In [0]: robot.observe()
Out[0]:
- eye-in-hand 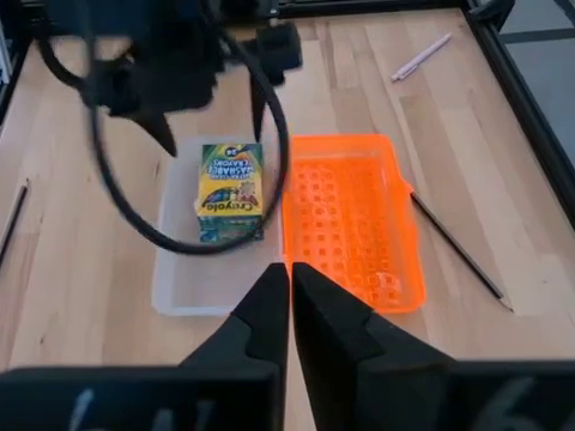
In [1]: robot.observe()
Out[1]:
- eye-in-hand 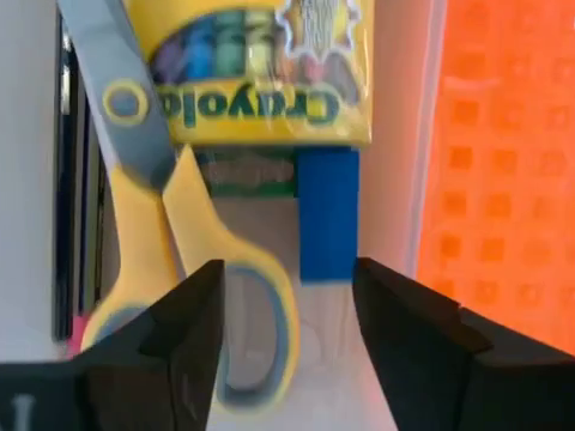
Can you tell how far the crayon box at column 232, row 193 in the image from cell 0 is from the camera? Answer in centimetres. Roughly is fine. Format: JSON {"answer_cm": 43}
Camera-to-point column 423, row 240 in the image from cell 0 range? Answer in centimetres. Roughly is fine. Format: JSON {"answer_cm": 45}
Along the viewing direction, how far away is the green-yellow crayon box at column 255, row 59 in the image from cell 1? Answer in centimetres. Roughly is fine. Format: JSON {"answer_cm": 10}
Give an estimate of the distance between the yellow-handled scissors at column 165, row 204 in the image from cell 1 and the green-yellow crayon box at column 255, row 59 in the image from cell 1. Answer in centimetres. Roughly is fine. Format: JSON {"answer_cm": 5}
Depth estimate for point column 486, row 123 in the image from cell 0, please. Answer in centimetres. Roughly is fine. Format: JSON {"answer_cm": 54}
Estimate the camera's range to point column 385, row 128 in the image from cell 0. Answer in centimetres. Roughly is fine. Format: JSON {"answer_cm": 53}
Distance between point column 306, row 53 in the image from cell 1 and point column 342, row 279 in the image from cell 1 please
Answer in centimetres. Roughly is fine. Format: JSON {"answer_cm": 7}
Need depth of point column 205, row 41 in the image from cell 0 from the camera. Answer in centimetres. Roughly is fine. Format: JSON {"answer_cm": 25}
